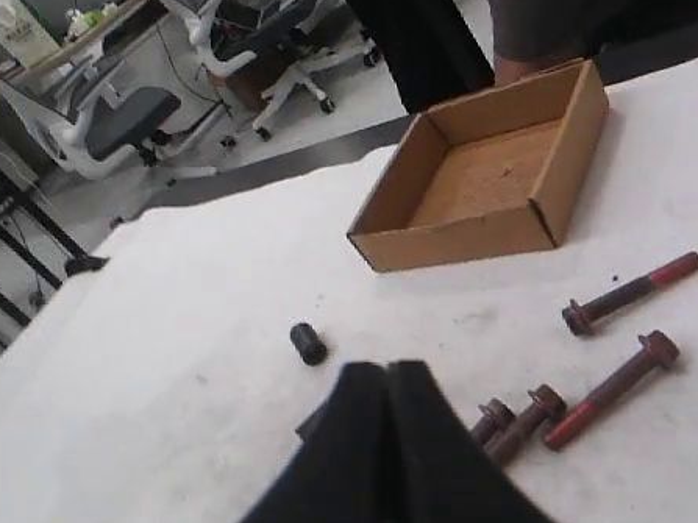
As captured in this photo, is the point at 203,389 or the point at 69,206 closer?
the point at 203,389

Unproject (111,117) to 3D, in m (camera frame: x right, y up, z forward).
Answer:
(-0.937, 0.570, 3.052)

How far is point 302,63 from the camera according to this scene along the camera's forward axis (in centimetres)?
322.4

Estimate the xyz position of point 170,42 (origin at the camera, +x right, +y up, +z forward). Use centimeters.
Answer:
(-80.7, 99.2, 346.4)

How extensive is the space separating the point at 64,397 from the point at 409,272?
0.317 metres

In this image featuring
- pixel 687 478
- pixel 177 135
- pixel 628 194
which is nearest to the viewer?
pixel 687 478

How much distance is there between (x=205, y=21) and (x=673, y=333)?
262.7cm

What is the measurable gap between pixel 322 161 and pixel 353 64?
2.472 m

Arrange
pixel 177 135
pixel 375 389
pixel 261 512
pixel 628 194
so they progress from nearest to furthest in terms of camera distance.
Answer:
pixel 261 512 → pixel 375 389 → pixel 628 194 → pixel 177 135

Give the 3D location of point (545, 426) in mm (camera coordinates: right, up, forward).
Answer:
(91, -76, 358)

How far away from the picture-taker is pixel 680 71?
1.654 ft

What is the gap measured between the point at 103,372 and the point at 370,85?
7.627ft

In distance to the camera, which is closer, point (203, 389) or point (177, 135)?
point (203, 389)

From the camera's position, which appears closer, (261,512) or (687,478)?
(261,512)

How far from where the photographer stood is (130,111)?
2983mm

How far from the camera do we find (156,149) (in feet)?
10.868

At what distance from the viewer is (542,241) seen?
445mm

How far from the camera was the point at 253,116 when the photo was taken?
3281 millimetres

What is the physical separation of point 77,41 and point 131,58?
0.758ft

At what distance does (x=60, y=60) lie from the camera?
3301 millimetres

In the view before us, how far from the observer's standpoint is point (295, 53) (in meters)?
3.256

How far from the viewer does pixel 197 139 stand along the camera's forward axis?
3387mm

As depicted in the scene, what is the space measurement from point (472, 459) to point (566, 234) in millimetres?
379
